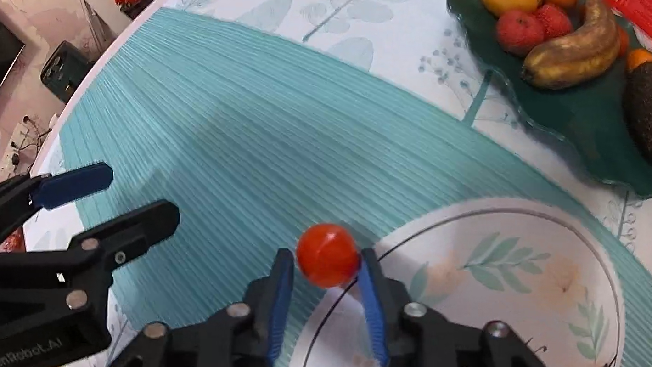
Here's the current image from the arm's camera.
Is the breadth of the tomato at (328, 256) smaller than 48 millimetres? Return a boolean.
true
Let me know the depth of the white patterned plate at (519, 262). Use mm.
112 millimetres
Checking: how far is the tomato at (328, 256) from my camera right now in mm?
108 millimetres
